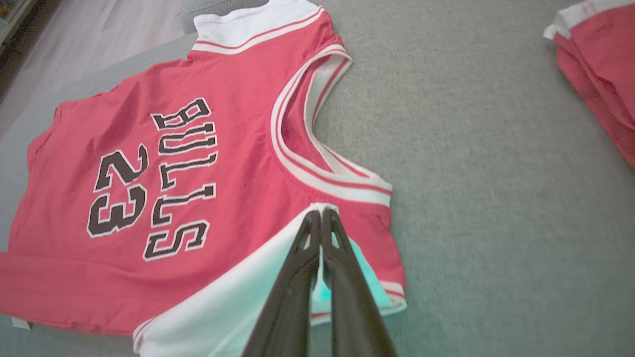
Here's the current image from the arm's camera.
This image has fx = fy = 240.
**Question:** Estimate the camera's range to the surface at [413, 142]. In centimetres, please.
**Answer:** 17.7 centimetres

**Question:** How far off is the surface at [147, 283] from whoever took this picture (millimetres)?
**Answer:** 193 millimetres

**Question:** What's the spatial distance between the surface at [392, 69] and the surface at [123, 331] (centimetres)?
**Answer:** 29.6 centimetres

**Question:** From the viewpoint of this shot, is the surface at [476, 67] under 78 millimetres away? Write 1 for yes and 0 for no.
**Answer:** 0

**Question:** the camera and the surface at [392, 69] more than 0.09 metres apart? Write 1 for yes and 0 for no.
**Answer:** 1

